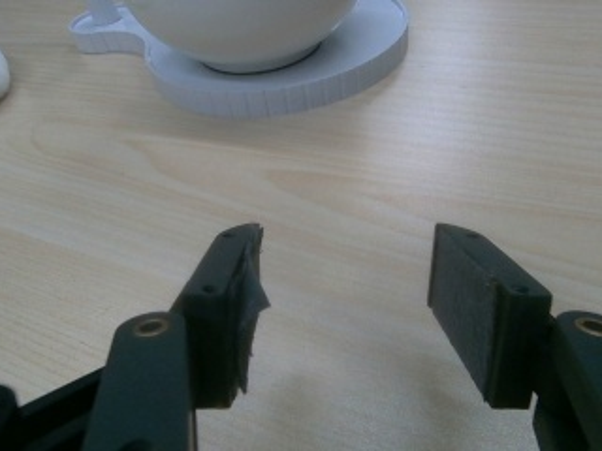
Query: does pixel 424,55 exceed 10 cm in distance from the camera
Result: yes
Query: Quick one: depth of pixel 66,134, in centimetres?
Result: Maybe 23.0 cm.
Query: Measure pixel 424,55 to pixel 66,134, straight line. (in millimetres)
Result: Looks like 211 mm.
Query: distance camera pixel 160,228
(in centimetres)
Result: 16.9 cm from the camera.
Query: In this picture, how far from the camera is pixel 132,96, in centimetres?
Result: Maybe 25.1 cm.
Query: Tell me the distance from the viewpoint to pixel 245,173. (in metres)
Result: I'd say 0.186 m.
